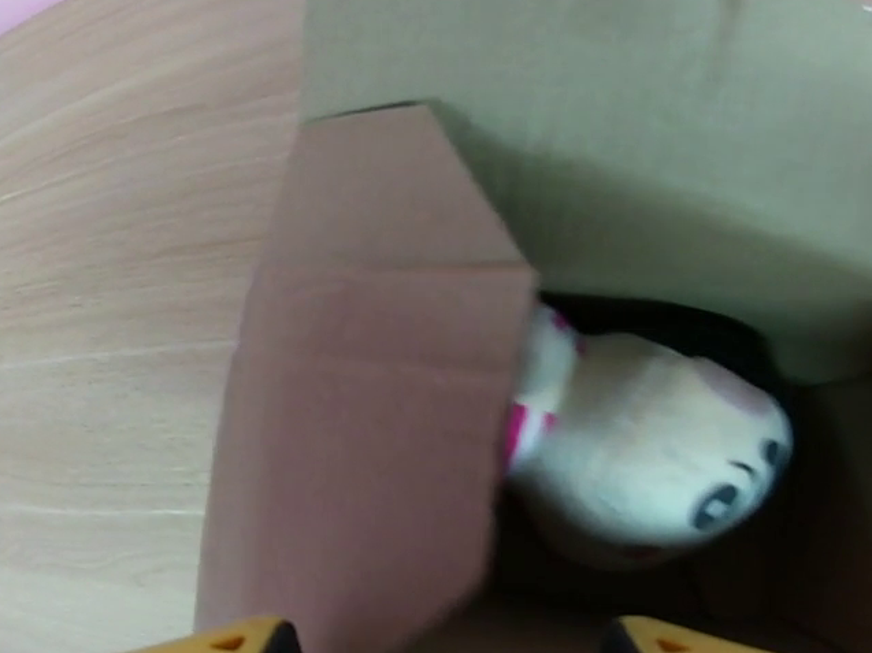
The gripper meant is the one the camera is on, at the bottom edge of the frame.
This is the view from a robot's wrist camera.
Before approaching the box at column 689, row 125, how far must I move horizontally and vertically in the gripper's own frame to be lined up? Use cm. right 5.4 cm / up 8.0 cm
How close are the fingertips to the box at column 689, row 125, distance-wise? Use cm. approx. 11.7 cm
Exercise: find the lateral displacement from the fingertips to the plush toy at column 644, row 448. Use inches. right 2.3 in
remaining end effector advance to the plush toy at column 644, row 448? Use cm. approx. 7.6 cm
